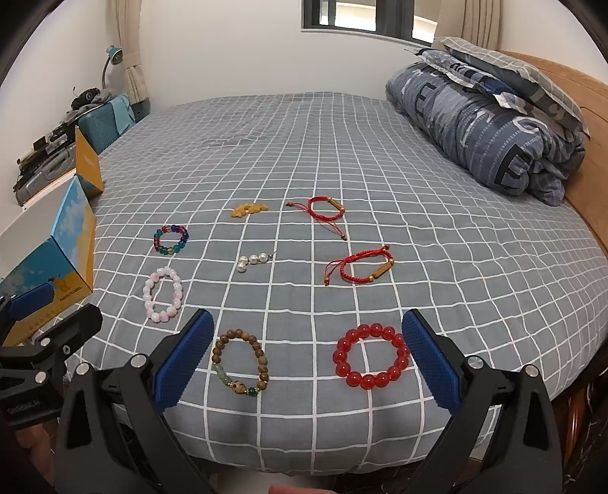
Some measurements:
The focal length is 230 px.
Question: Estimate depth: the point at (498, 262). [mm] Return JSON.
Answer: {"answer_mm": 292}

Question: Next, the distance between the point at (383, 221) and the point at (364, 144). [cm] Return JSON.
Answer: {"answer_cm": 42.0}

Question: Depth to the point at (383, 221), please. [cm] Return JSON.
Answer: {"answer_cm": 35.9}

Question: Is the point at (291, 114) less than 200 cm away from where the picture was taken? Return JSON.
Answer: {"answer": true}

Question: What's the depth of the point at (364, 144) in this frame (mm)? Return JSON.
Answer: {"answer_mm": 669}

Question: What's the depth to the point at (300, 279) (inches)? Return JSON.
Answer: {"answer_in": 10.9}

